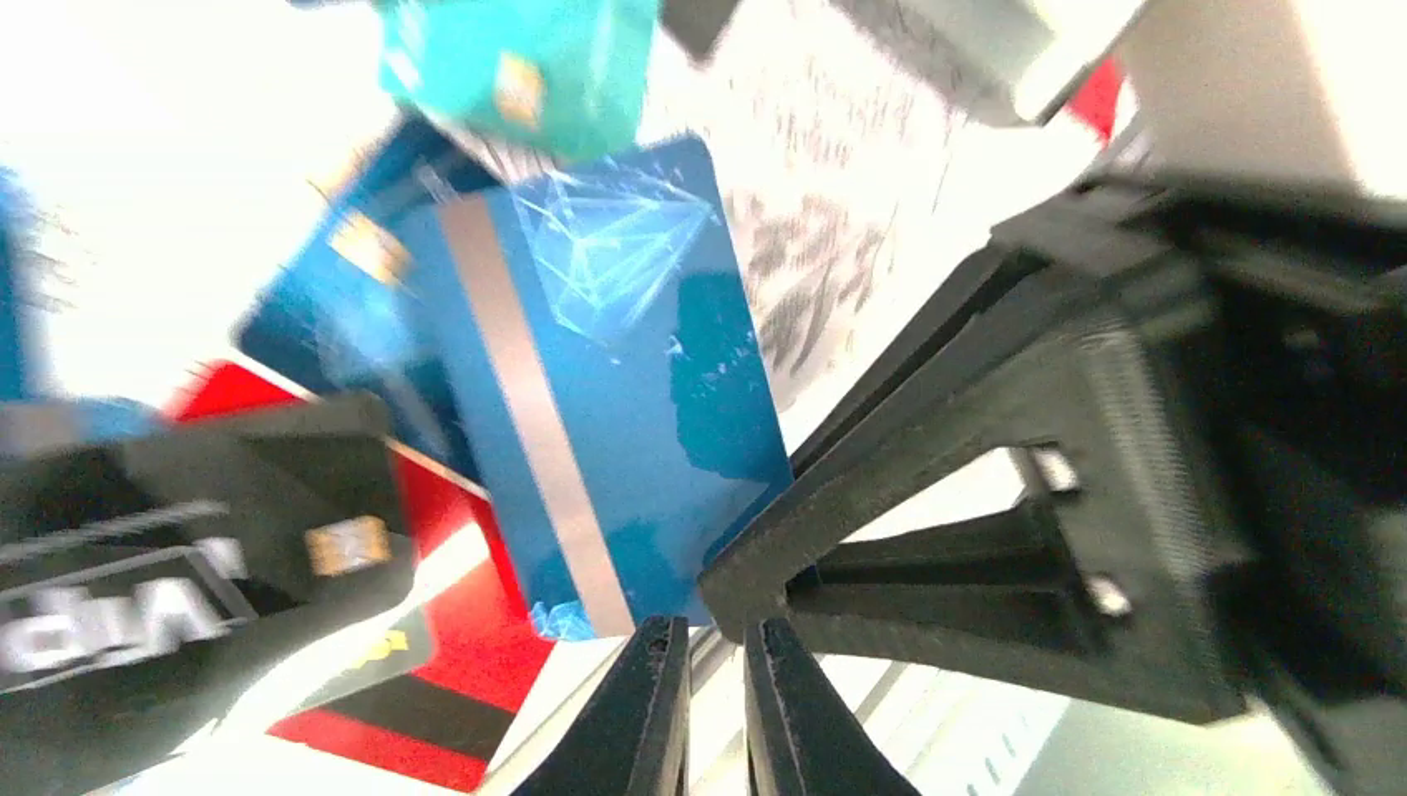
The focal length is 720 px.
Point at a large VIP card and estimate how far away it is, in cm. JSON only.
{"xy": [208, 543], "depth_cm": 11.8}
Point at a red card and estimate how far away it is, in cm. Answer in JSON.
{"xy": [417, 725], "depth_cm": 14.1}
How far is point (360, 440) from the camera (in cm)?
13.0
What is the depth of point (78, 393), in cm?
10.9
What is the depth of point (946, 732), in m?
0.229
